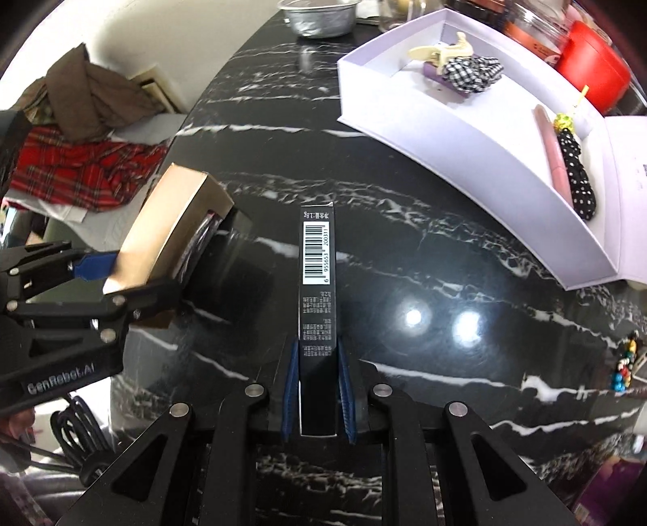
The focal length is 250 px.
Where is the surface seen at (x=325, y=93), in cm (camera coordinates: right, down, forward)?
(0.6, -15.7, 17.2)

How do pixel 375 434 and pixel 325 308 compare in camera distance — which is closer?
pixel 375 434

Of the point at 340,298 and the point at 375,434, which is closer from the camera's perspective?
the point at 375,434

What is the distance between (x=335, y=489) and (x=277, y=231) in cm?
17.6

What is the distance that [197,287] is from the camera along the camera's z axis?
0.15m

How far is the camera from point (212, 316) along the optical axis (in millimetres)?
150

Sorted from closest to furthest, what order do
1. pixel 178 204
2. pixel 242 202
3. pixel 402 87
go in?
pixel 402 87
pixel 178 204
pixel 242 202

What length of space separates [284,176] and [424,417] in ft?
0.52

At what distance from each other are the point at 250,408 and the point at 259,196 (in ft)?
0.44

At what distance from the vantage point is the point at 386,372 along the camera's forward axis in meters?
0.13

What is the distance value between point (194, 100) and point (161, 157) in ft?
0.78

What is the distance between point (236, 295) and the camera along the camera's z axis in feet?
0.49

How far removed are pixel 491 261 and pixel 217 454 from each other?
0.559 feet

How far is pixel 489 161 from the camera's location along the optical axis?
0.10 meters

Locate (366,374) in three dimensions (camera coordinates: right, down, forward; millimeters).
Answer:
(18, 36, 85)

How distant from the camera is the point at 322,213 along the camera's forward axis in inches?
4.96

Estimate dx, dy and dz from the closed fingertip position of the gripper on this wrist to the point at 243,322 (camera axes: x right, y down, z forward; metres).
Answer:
(-0.047, -0.008, 0.018)

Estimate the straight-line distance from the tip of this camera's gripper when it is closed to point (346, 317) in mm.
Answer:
22

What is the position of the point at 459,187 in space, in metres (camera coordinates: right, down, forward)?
(0.095, -0.060, 0.141)

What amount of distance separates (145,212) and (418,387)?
0.651 feet

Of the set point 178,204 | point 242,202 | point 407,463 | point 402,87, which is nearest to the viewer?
point 407,463

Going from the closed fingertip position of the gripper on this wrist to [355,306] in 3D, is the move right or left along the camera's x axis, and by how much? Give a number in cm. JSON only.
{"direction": "right", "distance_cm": 2.0}

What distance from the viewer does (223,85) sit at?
194 millimetres

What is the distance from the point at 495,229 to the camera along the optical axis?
0.14m

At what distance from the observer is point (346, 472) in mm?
122

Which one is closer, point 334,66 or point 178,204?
point 178,204

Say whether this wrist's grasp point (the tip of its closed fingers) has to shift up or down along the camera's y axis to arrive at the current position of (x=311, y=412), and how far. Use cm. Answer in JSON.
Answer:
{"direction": "down", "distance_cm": 2.8}
